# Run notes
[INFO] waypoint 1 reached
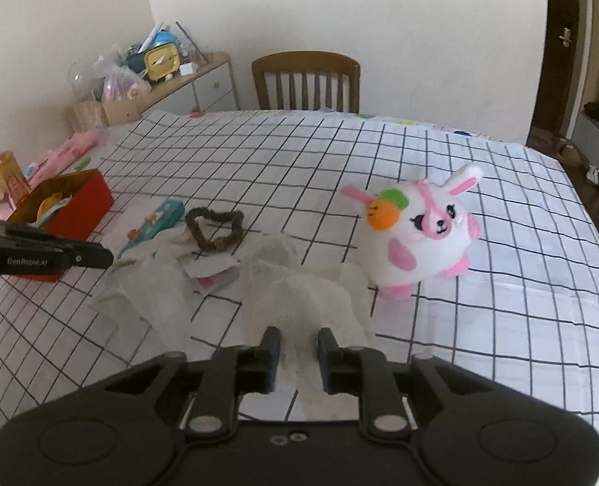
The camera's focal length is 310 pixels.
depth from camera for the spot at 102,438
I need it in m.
0.043 m

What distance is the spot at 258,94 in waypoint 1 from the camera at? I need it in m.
1.192 m

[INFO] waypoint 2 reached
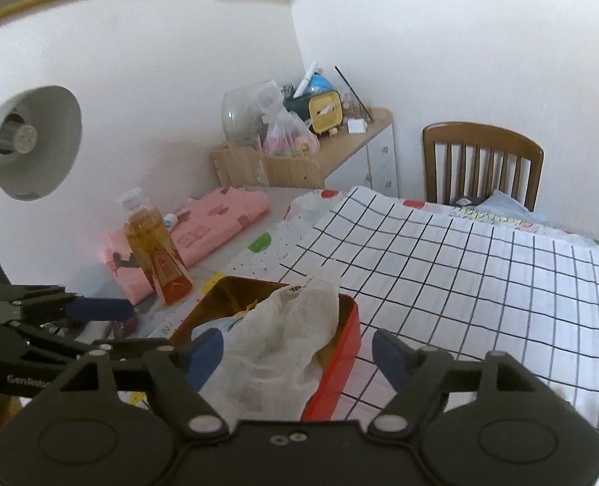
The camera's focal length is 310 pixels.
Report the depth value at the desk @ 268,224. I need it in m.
0.621 m

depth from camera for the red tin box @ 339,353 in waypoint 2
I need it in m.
0.271 m

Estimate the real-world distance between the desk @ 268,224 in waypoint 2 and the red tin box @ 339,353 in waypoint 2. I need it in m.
0.390 m

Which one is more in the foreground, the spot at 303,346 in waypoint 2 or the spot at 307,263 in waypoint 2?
The spot at 303,346 in waypoint 2

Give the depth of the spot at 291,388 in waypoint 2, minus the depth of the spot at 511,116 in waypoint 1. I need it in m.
-0.759 m

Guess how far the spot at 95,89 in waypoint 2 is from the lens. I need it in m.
0.537 m

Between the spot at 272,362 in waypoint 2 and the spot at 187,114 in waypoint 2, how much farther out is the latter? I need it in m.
0.516 m

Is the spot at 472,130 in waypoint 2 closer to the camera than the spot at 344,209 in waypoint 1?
No

